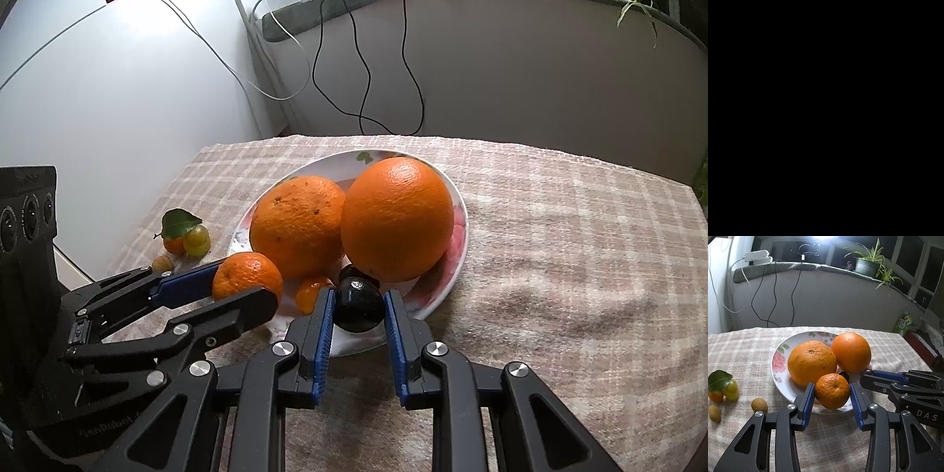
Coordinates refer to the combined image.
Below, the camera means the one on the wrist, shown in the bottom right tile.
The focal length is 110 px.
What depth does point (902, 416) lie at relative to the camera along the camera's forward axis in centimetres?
5.7

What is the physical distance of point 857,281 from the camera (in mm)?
492

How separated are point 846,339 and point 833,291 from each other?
0.449 m

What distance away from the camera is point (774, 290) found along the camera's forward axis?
16.33 inches

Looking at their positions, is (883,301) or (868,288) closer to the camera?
(868,288)

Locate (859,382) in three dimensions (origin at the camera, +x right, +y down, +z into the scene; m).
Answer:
(0.055, 0.048, 0.178)

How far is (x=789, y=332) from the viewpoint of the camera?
0.284m

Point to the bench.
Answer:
(734, 348)

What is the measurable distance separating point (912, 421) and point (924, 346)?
849mm

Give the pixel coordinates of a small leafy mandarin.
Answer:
(715,395)

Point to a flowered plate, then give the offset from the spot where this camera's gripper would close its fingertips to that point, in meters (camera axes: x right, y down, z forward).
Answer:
(776, 363), offset (-0.087, -0.023, 0.038)

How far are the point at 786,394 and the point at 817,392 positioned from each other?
50mm

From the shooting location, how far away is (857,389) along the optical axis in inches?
3.99

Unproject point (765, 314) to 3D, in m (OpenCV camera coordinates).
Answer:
(-0.307, -0.201, 0.478)

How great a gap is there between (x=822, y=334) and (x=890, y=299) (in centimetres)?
66.0

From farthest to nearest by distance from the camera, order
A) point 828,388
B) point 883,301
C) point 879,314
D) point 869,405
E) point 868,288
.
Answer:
point 879,314 → point 883,301 → point 868,288 → point 828,388 → point 869,405

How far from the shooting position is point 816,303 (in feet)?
1.769

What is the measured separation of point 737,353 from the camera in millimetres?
197

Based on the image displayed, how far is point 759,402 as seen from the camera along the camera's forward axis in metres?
0.122

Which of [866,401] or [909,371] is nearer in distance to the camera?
[866,401]

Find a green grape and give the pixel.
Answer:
(731,390)
